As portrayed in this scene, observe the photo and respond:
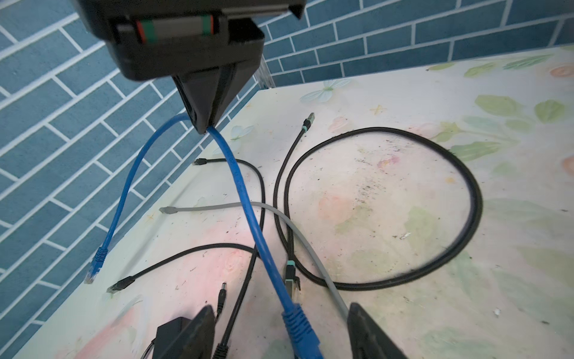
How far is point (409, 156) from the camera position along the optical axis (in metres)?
0.266

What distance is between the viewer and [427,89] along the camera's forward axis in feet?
1.075

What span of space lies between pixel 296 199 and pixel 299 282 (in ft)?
0.391

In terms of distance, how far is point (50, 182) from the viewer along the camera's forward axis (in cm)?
36.3

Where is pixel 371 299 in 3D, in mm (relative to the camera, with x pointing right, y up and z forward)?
(87, -90, 190)

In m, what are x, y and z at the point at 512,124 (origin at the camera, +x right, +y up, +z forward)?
(0.274, 0.080, 0.235)

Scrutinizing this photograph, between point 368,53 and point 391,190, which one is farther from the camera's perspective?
point 368,53

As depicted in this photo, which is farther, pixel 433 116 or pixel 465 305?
pixel 433 116

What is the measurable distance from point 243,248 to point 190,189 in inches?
9.22

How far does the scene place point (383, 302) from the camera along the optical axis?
0.604ft

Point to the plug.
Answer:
(300, 323)

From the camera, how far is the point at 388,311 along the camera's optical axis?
0.179 m

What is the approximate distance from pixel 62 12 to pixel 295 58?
476mm

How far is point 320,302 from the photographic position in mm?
206

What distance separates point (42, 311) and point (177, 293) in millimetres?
346

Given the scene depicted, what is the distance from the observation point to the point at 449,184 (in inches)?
8.81

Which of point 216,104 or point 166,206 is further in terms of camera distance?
point 166,206

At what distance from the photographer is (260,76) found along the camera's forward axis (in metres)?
0.650
